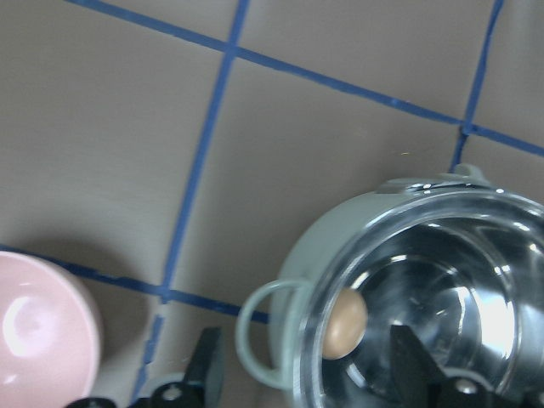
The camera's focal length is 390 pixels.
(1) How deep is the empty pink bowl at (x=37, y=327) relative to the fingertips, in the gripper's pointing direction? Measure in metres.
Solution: Around 0.19 metres
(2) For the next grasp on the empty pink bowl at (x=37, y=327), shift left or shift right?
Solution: Left
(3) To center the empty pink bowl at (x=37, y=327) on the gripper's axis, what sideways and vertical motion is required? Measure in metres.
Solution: Left 0.23 metres; down 0.08 metres
